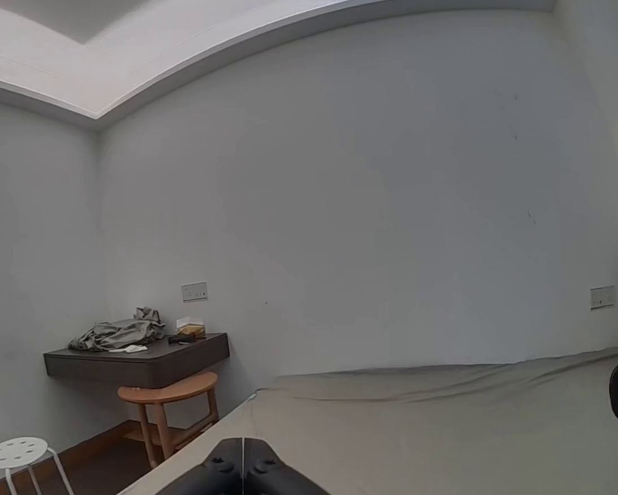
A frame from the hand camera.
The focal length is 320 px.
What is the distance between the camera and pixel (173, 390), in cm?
It's about 109.6 cm away.
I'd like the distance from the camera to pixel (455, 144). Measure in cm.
144.4 cm, roughly.
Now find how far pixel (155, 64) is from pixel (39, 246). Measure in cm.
approx 143.9 cm
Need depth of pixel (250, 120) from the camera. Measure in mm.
Estimated at 1718 mm.
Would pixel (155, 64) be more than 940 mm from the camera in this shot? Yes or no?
yes
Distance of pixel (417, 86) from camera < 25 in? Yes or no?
no
